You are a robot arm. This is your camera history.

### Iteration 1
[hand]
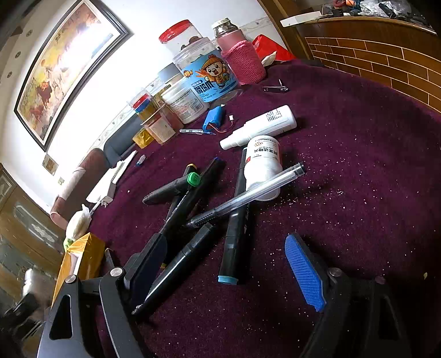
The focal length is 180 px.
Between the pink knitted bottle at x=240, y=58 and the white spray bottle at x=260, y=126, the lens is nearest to the white spray bottle.
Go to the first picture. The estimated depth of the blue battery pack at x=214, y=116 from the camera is 12.6 inches.
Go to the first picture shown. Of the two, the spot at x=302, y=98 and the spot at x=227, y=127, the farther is the spot at x=227, y=127.

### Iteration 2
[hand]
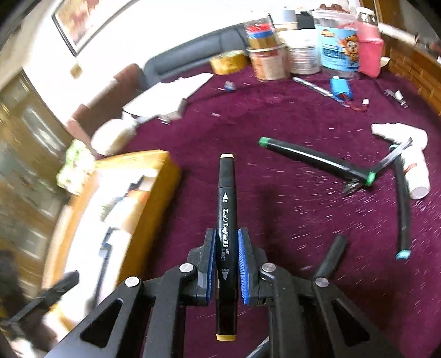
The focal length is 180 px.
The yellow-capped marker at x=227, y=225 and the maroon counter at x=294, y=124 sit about 7.9 inches from each other.
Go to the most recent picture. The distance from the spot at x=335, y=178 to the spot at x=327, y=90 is 7.9 inches.

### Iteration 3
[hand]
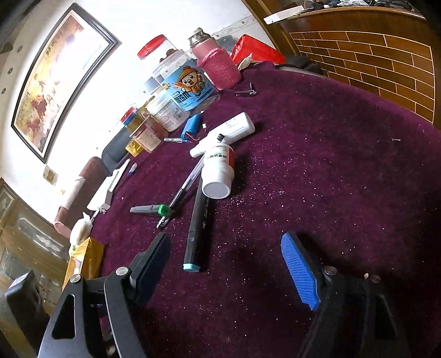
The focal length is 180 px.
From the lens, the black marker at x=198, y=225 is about 6.4 inches away.
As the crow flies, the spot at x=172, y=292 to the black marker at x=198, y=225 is 3.0 inches.
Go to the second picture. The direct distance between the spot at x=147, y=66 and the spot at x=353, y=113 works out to 68.4 inches.

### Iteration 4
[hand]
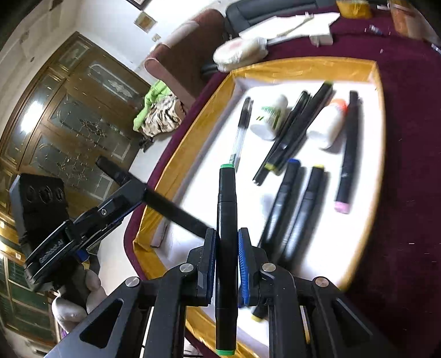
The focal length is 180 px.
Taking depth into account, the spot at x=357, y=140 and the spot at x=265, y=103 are 3.8 inches apart.
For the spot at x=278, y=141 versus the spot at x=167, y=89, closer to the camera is the spot at x=278, y=141.
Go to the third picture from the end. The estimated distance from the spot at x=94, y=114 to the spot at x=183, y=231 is 56.1 inches.
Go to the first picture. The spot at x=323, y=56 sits 30.4 inches from the camera.
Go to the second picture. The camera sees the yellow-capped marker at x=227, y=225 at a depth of 4.3 inches.
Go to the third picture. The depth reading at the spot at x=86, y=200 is 52.1 inches.
